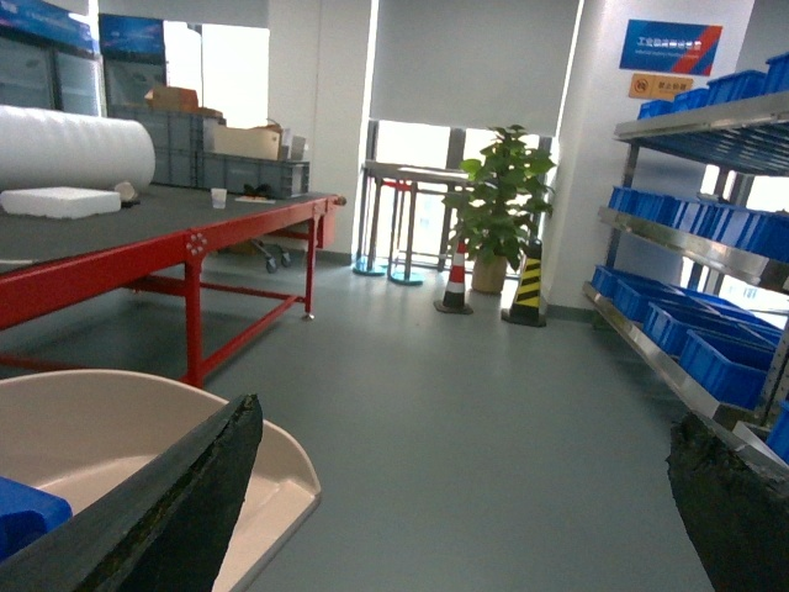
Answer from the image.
- wrist image vertical delta from the gripper axis to the tray at (112, 432): down by 0.137 m
